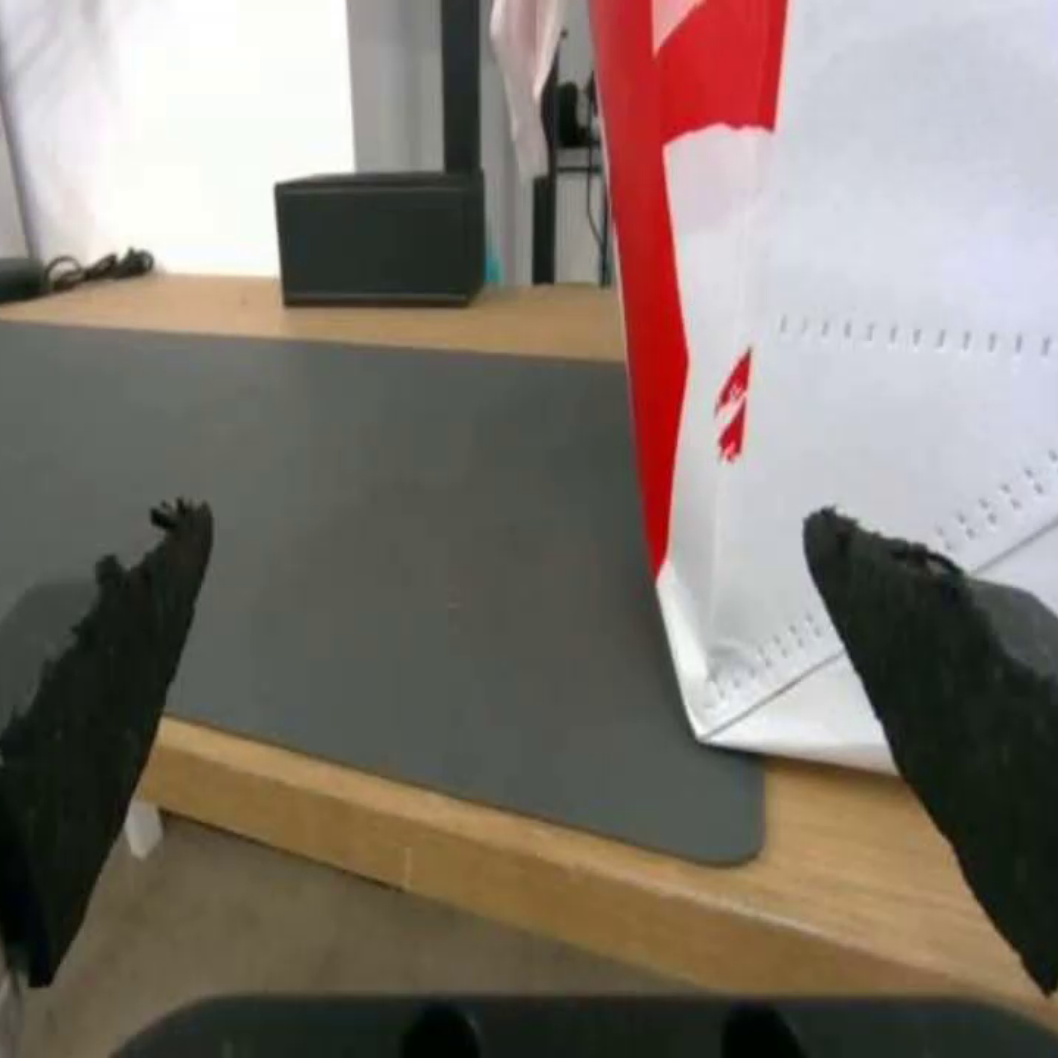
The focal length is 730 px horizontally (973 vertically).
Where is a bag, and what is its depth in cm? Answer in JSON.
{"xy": [882, 203], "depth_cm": 17.8}
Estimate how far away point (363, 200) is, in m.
0.724
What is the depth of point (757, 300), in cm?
19.7
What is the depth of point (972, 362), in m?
0.180
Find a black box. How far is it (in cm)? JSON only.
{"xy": [362, 237], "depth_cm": 73.6}
